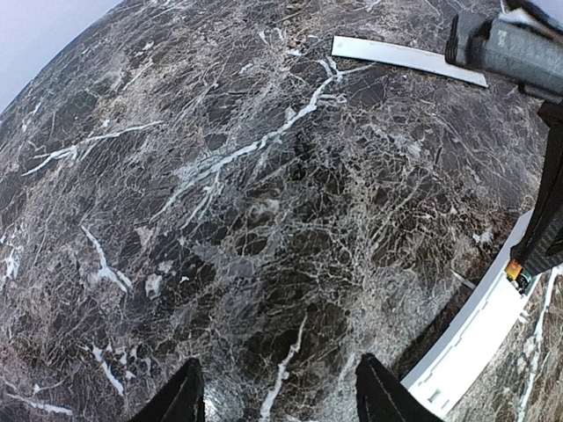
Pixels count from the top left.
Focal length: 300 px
the strip seen at (347,47) up/down offset (gripper frame): 125 mm up.
the strip seen at (347,47) left or right of hand: Right.
the strip seen at (347,47) distance along gripper axis: 220 mm.
